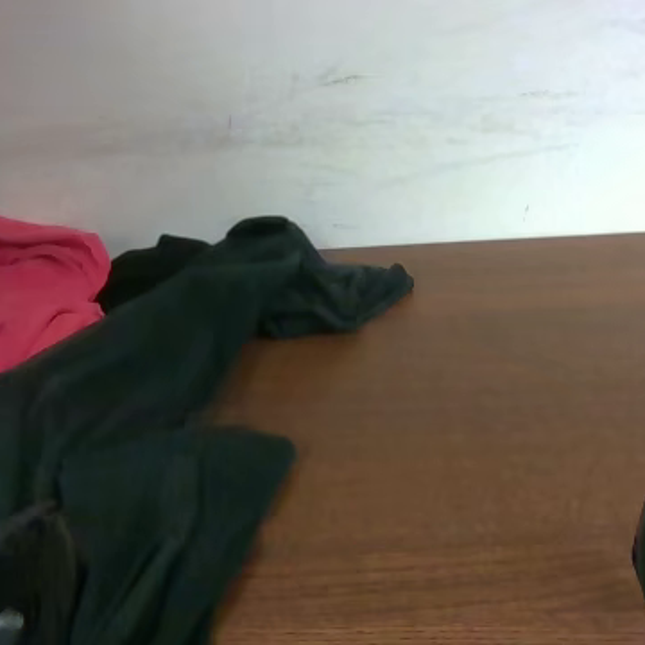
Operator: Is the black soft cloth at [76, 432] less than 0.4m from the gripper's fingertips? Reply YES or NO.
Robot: YES
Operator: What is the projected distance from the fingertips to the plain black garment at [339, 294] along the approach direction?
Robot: 368mm
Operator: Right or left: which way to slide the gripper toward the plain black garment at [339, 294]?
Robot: left
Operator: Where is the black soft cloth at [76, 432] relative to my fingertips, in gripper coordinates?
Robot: 155mm to the left, 122mm down, 189mm forward
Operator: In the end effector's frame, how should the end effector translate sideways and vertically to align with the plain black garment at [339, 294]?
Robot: 16mm to the left, 116mm down
